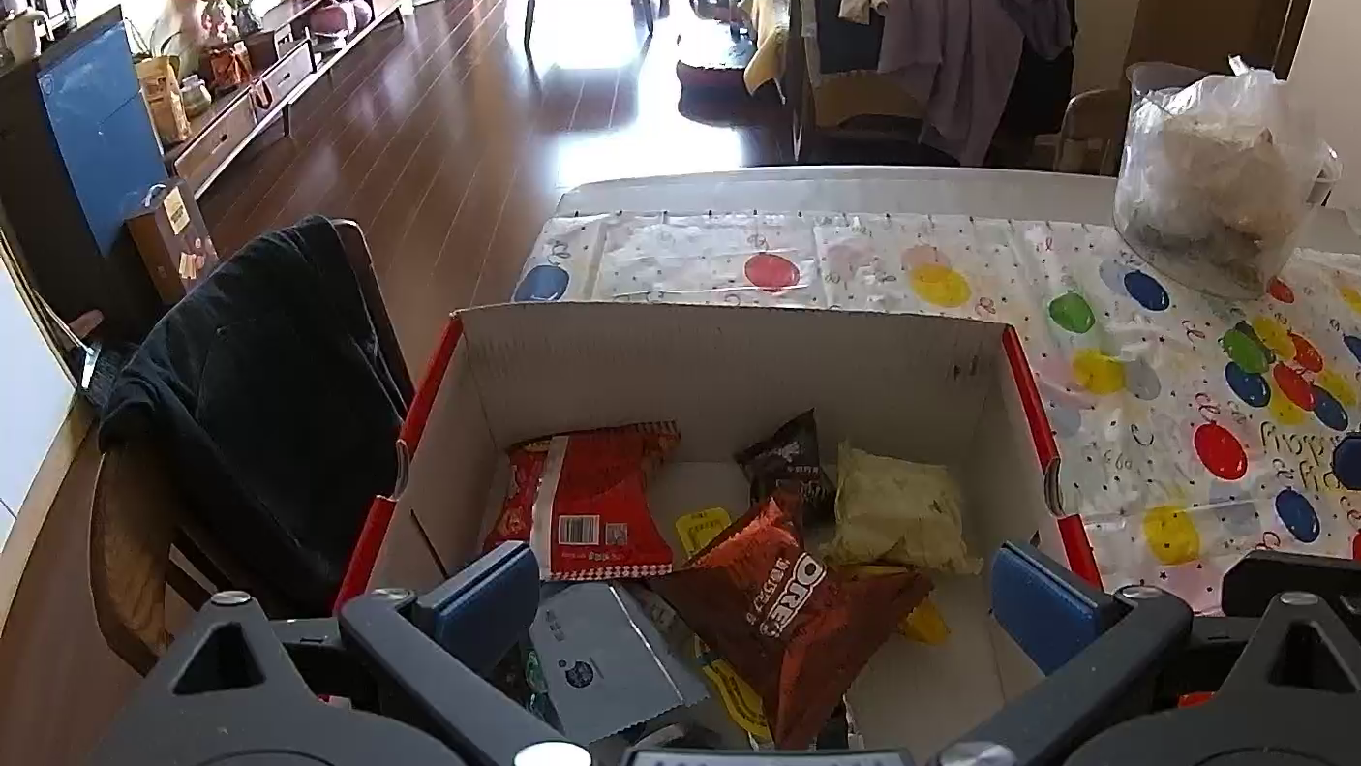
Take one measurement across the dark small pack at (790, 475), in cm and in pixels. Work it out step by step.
Physical size ≈ 3.9 cm
Edge pixels: (749, 488), (822, 467)
Apparent size = √((822 - 749)² + (488 - 467)²) = 76 px
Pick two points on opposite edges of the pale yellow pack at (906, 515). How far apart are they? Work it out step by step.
Physical size ≈ 6.4 cm
Edge pixels: (835, 502), (963, 526)
Apparent size = √((963 - 835)² + (526 - 502)²) = 130 px
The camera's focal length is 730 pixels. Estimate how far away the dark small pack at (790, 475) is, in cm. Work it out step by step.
Distance from the camera = focal length × physical size / apparent size = 730 × 3.9 / 76 = 37.5 cm
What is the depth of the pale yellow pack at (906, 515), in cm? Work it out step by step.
Distance from the camera = focal length × physical size / apparent size = 730 × 6.4 / 130 = 35.9 cm
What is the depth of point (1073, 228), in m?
0.624
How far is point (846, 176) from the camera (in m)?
0.667
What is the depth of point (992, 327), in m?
0.345
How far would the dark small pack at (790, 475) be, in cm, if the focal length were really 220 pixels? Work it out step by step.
Distance from the camera = focal length × physical size / apparent size = 220 × 3.9 / 76 = 11.3 cm
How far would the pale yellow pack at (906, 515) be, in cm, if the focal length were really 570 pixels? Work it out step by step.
Distance from the camera = focal length × physical size / apparent size = 570 × 6.4 / 130 = 28.1 cm
